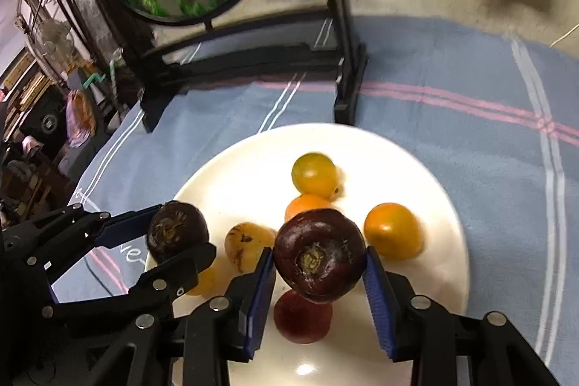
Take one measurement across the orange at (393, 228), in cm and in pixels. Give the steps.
Actual size ≈ 3.8 cm
Endpoints: (393, 203), (393, 259)
Apparent size = 259 - 203 = 56 px
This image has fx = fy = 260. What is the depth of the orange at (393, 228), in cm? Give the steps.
Depth = focal length × actual size / apparent size = 260 × 3.8 / 56 = 17.6 cm
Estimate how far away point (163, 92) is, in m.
0.385
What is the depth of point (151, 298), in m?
0.090
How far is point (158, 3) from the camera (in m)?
0.234
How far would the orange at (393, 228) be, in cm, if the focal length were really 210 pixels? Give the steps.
Depth = focal length × actual size / apparent size = 210 × 3.8 / 56 = 14.2 cm
